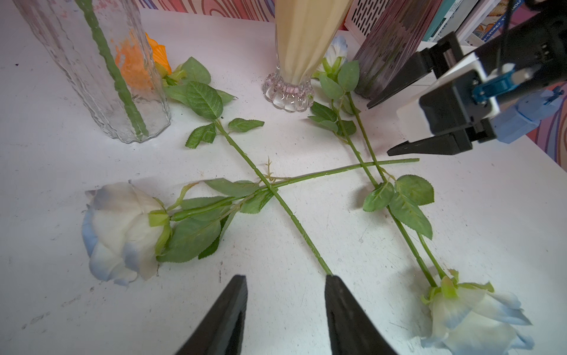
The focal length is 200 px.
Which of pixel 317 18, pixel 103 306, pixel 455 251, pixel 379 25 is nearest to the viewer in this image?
pixel 103 306

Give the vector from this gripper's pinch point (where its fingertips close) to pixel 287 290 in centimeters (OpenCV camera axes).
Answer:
(0.3, 5.4, 9.7)

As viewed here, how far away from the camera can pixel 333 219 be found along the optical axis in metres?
0.242

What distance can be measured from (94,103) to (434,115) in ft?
1.011

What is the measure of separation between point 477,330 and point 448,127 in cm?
16.3

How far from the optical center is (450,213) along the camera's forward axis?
290 millimetres

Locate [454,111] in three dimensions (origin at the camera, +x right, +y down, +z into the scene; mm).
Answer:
(129, -45, 150)

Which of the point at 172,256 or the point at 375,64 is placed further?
the point at 375,64

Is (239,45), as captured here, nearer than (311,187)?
No

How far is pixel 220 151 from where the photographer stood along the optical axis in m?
0.256

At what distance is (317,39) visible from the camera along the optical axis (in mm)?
244

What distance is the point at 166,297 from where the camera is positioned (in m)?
0.169

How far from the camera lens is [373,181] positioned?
284 millimetres

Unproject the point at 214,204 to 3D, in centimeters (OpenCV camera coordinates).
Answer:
(-7.2, 2.9, 20.4)

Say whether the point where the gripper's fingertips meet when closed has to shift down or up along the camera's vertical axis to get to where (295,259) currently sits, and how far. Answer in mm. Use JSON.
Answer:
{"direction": "down", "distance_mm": 33}

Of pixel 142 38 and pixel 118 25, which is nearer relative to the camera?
pixel 118 25

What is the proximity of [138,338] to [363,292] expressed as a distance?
0.203 m

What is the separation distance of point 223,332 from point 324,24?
0.907 feet

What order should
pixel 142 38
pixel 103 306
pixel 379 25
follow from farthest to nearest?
pixel 379 25 > pixel 142 38 > pixel 103 306

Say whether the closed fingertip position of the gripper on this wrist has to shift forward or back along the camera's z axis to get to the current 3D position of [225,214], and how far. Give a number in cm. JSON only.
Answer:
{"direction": "forward", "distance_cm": 10.3}

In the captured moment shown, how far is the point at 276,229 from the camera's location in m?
0.221

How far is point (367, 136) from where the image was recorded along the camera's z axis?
33.7 cm

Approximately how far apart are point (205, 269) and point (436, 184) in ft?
1.140

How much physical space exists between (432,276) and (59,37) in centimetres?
40.7

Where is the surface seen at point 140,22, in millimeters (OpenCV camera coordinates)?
(-130, -127, 177)

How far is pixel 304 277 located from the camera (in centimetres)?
20.2

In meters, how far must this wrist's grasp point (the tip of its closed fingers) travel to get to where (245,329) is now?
0.110
